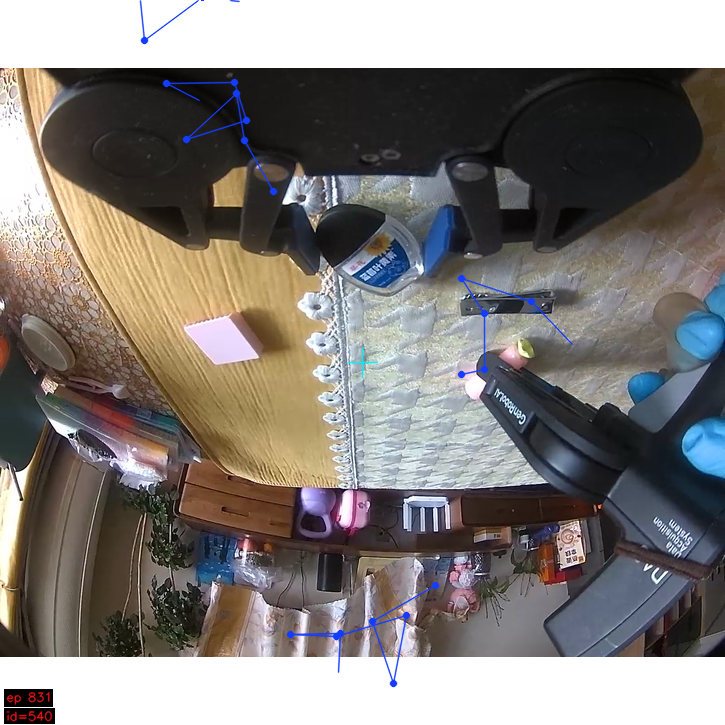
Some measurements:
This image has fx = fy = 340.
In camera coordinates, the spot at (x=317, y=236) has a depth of 0.129 m.
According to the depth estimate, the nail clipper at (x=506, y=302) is 0.181 m from the camera.
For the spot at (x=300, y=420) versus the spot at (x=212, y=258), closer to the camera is the spot at (x=212, y=258).
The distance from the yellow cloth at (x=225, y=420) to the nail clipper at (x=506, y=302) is 0.287 m.
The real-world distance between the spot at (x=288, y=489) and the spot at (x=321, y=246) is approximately 1.428 m.
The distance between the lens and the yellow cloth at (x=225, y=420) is 0.324 m.
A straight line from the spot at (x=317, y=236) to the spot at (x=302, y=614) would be 1.651 m long.
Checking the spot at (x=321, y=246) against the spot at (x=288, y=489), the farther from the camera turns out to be the spot at (x=288, y=489).
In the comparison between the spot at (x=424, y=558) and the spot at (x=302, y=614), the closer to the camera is the spot at (x=302, y=614).
